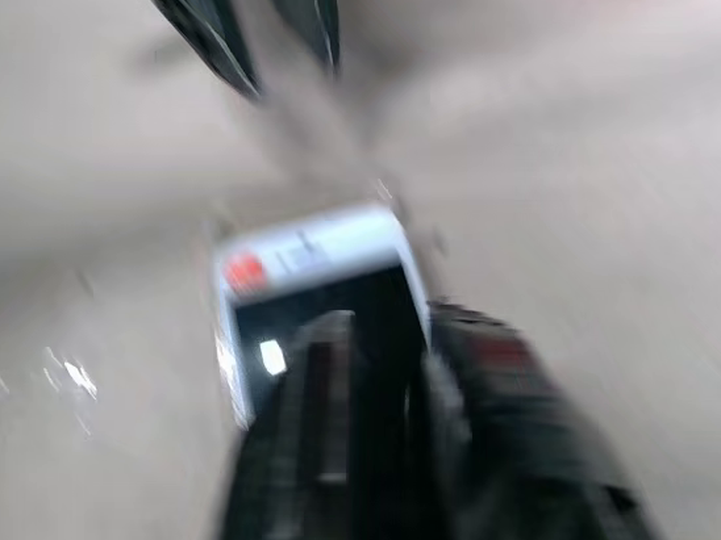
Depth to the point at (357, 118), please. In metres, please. 0.181 m
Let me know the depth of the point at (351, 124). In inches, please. 7.1 in
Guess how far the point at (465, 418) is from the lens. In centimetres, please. 6.7 cm
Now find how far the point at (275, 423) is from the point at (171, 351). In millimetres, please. 98 mm
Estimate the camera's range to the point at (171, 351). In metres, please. 0.151 m
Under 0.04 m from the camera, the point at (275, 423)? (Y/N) N
